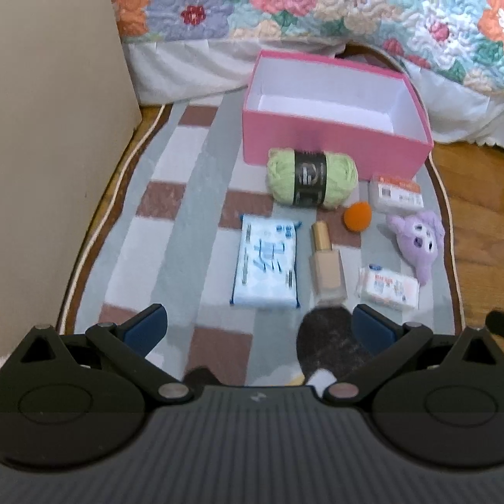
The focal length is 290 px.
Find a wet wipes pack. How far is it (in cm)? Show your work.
Pixel: (265, 278)
Opposite edges: (264, 307), (274, 218)
Span in pixels = √((274 − 264)² + (307 − 218)²) = 90 px
True span ≈ 11.7 cm
Distance = focal length × true span / span in pixels = 290 × 11.7 / 90 = 37.7 cm
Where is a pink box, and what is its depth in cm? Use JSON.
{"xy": [304, 102], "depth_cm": 51.6}
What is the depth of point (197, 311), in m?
0.33
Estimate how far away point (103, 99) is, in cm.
37.7
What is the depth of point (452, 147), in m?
0.52
